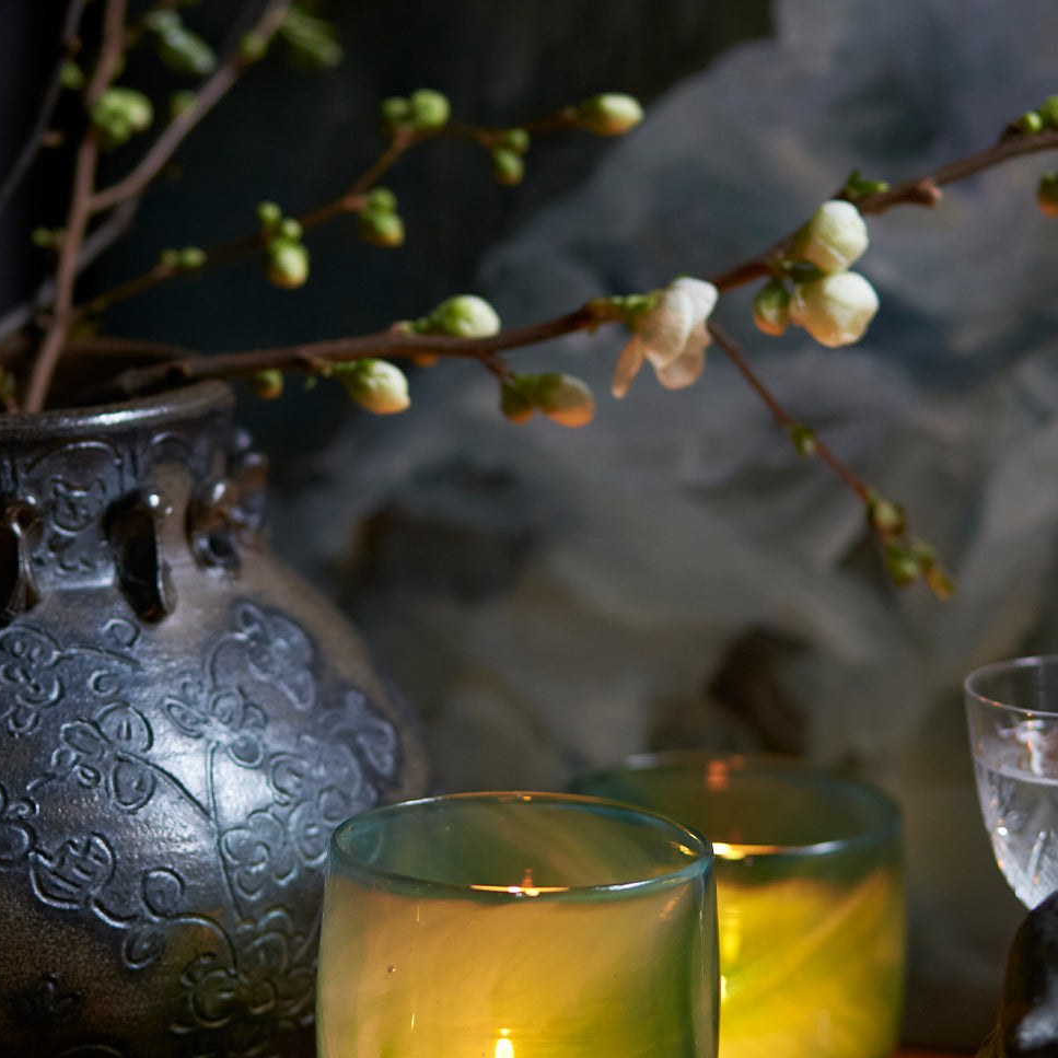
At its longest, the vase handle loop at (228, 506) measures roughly three centimetres.
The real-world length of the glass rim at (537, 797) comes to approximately seven centimetres.
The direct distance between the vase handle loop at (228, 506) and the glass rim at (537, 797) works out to nine centimetres.
